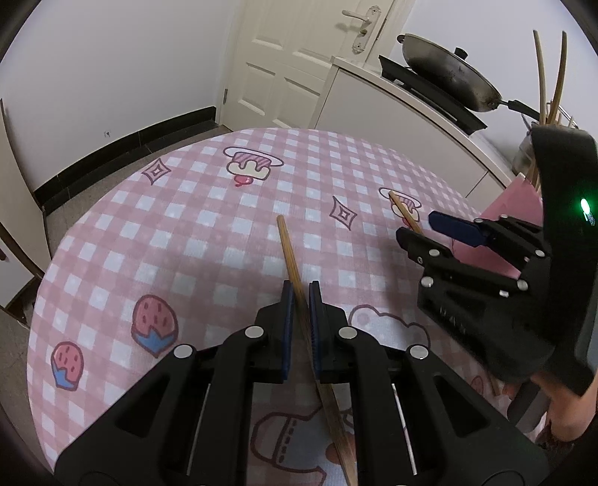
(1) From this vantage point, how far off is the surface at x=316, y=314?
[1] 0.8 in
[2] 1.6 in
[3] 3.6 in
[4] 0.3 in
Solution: [3]
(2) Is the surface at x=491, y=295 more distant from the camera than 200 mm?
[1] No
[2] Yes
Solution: [1]
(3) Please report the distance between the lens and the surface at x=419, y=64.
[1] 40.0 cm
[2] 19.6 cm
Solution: [1]
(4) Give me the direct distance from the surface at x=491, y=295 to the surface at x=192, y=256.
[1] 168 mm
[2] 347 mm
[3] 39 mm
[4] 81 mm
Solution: [1]
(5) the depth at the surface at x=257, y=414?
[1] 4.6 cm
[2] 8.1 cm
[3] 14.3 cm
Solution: [2]
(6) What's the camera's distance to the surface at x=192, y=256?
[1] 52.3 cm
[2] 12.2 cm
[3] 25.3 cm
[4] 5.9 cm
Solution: [2]
